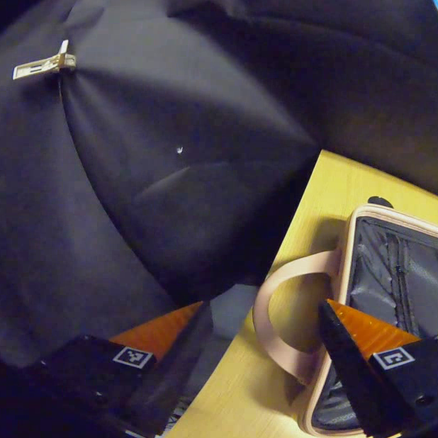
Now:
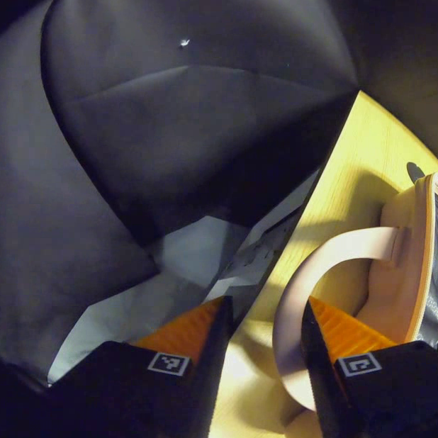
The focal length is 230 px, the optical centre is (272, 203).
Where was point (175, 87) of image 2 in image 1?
[183, 185]
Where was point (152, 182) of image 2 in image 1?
[184, 257]
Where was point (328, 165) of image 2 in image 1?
[294, 220]
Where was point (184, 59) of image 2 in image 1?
[183, 162]
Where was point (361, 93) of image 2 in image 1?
[322, 153]
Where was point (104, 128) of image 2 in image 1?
[140, 220]
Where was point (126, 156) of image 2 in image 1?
[160, 239]
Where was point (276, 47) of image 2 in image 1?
[244, 139]
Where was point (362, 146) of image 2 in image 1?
[322, 198]
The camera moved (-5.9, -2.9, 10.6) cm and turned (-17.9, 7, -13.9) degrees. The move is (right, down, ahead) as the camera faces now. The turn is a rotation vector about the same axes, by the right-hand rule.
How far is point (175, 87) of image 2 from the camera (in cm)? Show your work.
Same point in image 1: (183, 185)
Lens distortion: too large to triangulate
Estimated depth ≈ 26.8 cm
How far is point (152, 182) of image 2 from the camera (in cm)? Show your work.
Same point in image 1: (184, 257)
Lens distortion: too large to triangulate
Estimated depth ≈ 40.6 cm
